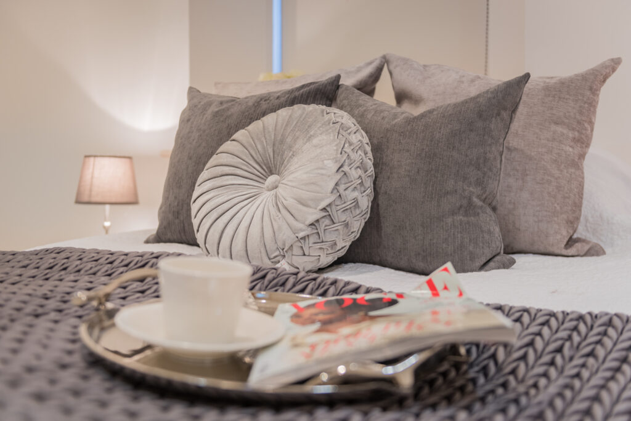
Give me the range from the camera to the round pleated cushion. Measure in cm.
143.2

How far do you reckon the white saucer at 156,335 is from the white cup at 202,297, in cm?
7.7

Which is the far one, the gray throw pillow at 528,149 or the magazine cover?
gray throw pillow

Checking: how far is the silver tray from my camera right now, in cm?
72.1

